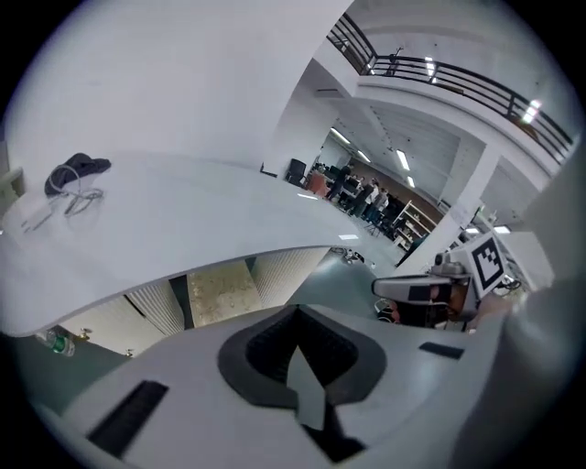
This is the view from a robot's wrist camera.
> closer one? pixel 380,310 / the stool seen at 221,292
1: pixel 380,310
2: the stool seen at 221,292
2
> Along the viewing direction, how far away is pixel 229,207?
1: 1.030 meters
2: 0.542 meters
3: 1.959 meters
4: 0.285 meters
4
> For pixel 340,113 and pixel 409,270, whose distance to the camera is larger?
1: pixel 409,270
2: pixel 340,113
2
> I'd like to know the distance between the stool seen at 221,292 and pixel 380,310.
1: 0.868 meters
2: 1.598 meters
2
